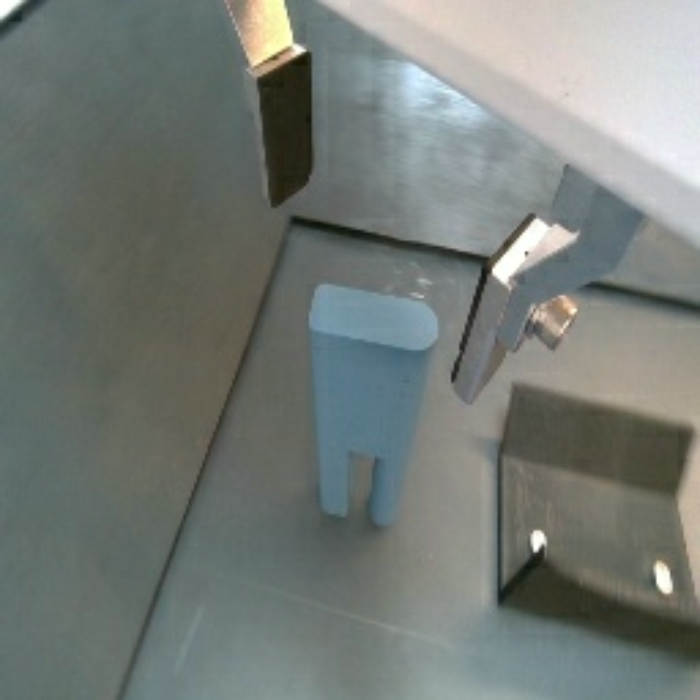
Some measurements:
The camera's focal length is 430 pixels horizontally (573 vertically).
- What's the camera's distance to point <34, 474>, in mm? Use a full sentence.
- The camera is separated from point <34, 474> by 227 mm.
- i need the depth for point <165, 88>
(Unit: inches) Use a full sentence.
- From the lens, point <165, 88> is about 13.1 in away.
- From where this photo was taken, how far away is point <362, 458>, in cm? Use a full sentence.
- The depth of point <362, 458> is 31.3 cm.
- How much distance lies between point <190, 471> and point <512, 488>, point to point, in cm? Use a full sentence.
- The 3D distance between point <190, 471> and point <512, 488> comes to 22.3 cm.
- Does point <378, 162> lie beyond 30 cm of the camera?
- yes
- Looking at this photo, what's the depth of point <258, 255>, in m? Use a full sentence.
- The range from the camera to point <258, 255> is 0.379 m.
